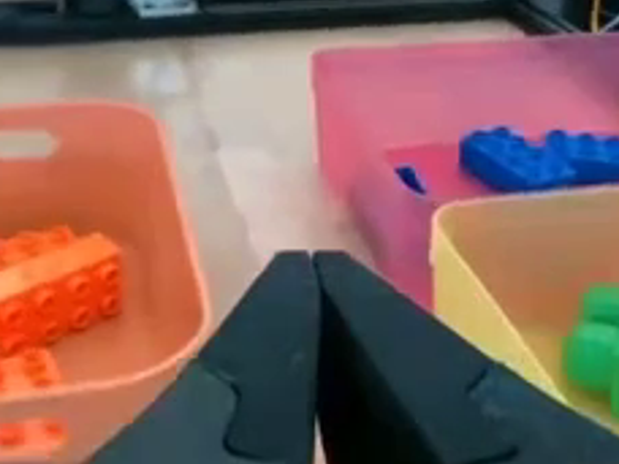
Measured in 3D, the distance from the spot at x=9, y=310 to the spot at x=392, y=36 is 47 centimeters.
From the spot at x=199, y=280 to the spot at x=547, y=142 it is 30 centimeters.
The camera sees the spot at x=126, y=112 at a depth of 41 centimeters.
The camera sees the spot at x=392, y=36 at a depth of 73 centimeters.
